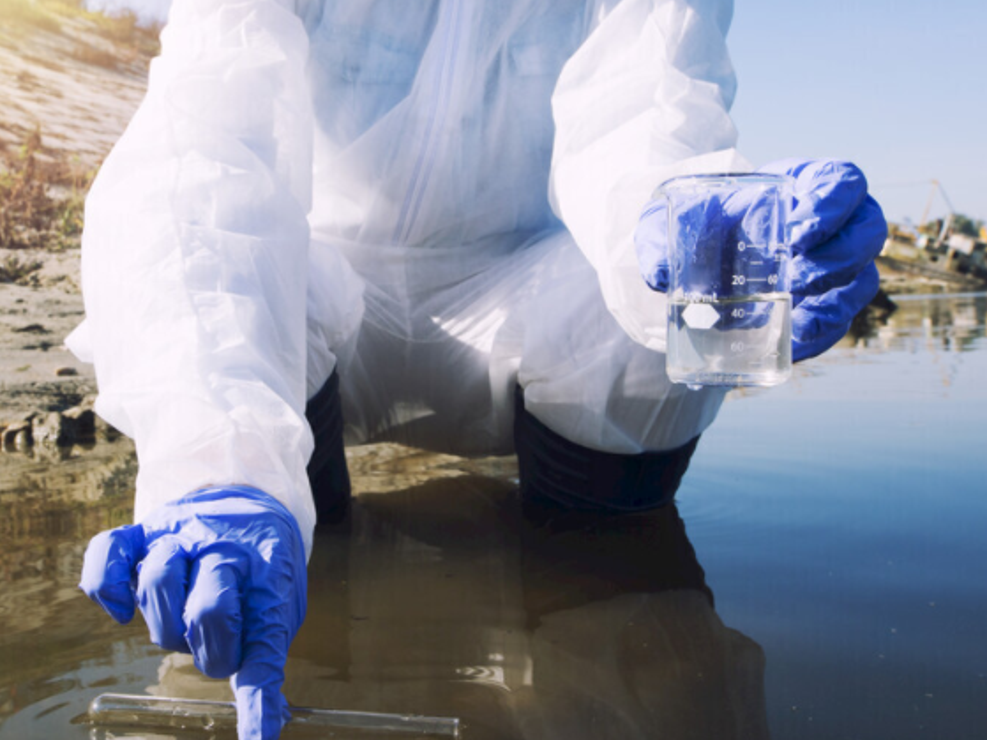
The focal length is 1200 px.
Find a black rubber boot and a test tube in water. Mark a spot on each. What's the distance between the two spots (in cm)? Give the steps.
Black rubber boot: at (592, 472), depth: about 82.7 cm
Test tube in water: at (301, 723), depth: about 52.2 cm
Difference across the image: about 21.0 cm
Depth difference = 82.7 - 52.2 = 30.5 cm
Straight-line distance = sqrt(difference across the image^2 + depth difference^2) = sqrt(21.0^2 + 30.5^2) = 37.0 cm
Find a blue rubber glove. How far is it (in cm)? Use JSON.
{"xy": [212, 590], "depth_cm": 44.5}
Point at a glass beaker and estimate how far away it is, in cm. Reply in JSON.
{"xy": [728, 279], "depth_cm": 50.6}
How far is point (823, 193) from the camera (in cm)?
53.1
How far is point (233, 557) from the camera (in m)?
0.459
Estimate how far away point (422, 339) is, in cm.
85.8
